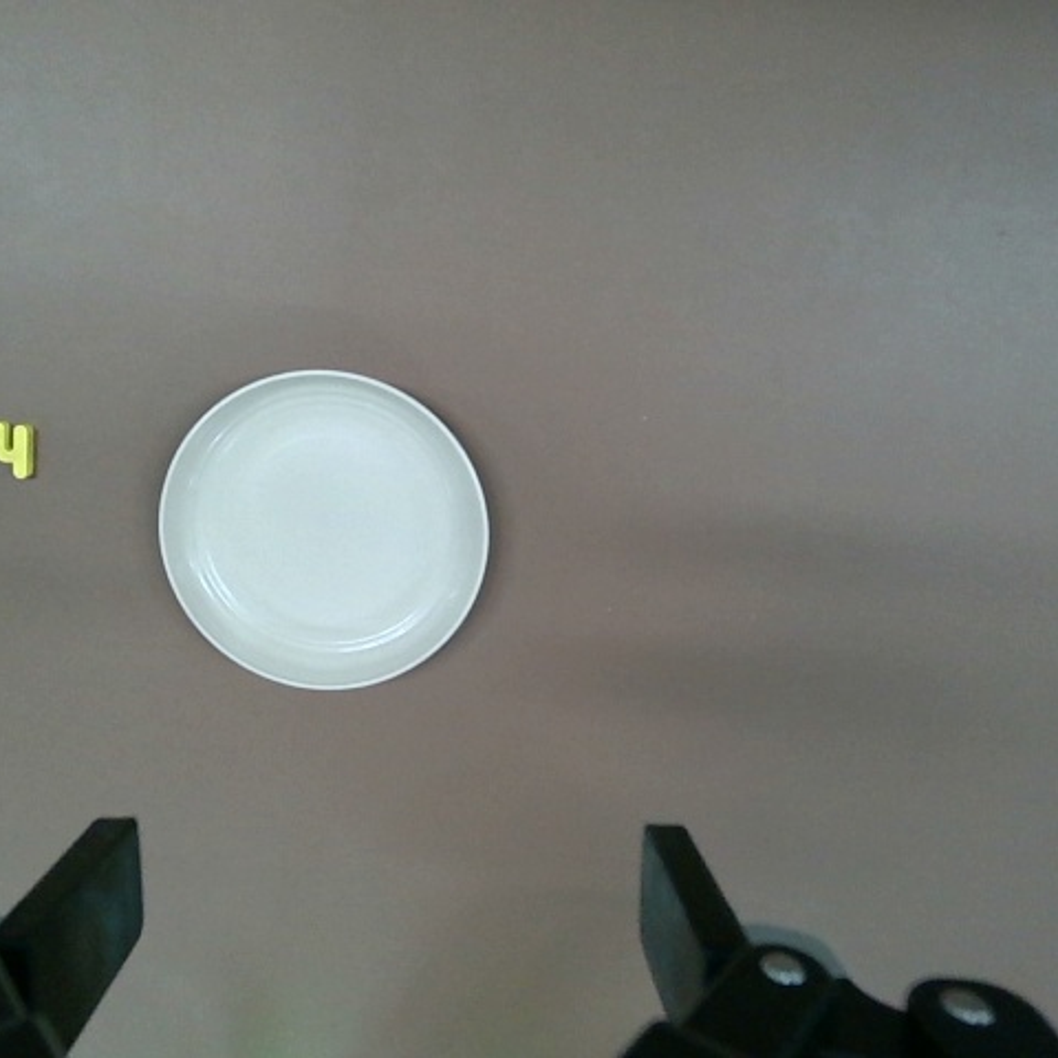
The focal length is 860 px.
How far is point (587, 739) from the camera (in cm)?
56.9
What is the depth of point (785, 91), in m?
0.473
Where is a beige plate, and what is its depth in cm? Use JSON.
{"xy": [322, 532], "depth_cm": 53.4}
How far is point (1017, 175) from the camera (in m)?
0.481
